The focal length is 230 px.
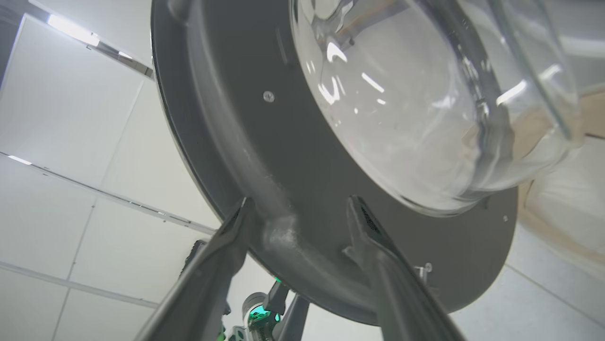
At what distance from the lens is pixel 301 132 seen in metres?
0.127

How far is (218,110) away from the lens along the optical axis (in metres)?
0.110

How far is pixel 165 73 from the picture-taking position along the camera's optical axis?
107mm

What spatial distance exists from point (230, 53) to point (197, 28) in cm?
1.9

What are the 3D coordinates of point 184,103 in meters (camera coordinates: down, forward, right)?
(-0.030, 0.108, -0.054)

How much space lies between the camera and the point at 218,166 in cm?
10.9

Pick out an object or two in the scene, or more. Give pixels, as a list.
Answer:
- washing machine door (359,119)

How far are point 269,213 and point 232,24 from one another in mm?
96

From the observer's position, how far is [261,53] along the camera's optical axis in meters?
0.123

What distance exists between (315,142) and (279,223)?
0.048 metres

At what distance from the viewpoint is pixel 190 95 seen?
0.110m

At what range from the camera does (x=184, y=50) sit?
0.112m

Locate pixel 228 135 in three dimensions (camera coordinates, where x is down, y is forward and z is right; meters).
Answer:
(-0.016, 0.112, -0.035)

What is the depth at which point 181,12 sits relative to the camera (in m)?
0.115

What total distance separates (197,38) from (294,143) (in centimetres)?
6.9
